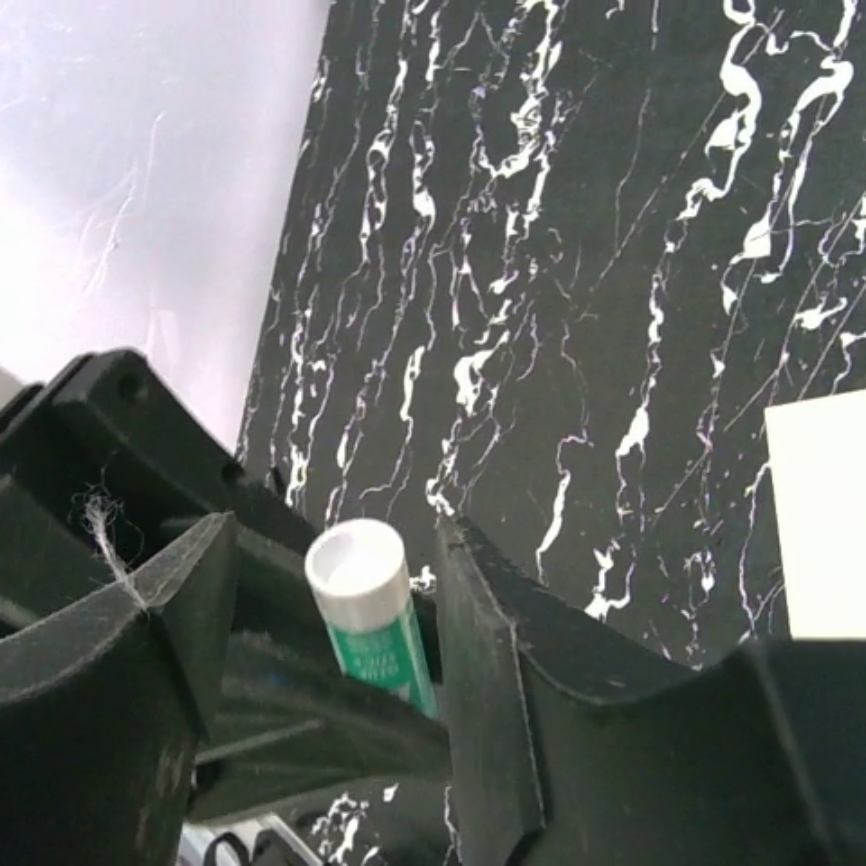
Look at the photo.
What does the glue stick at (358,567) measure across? 1.7 cm
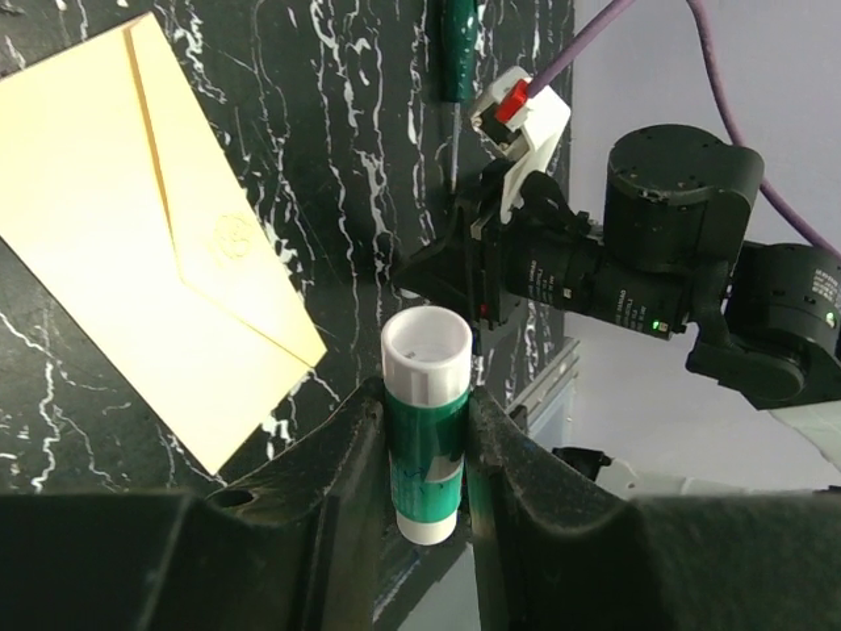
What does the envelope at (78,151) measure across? 10.8 cm
